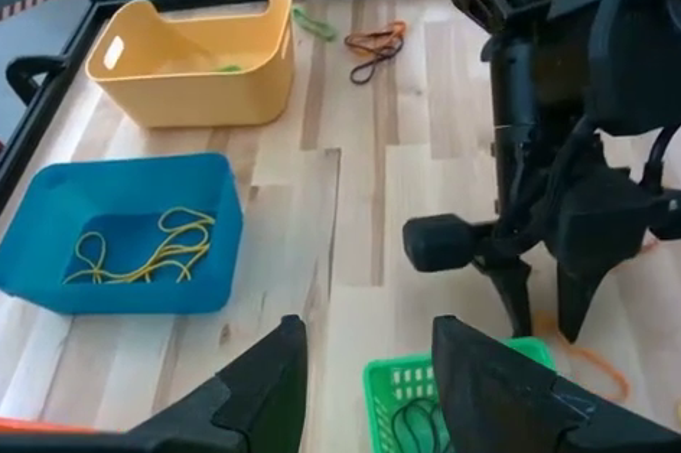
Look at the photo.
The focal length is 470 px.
Exercise: find the lateral displacement from the fingertips to the blue basket at (x=104, y=196).
22.5 cm to the left
Along the direction of approach, how far does the green basket at (x=397, y=378) lie ahead of the tips?
about 16.1 cm
Which horizontal and vertical shift centers the end effector on the green basket at (x=397, y=378)?
3.4 cm to the right, 12.4 cm down
In gripper-forward terms, how far away is the blue basket at (x=104, y=196) from the tips?
about 33.8 cm
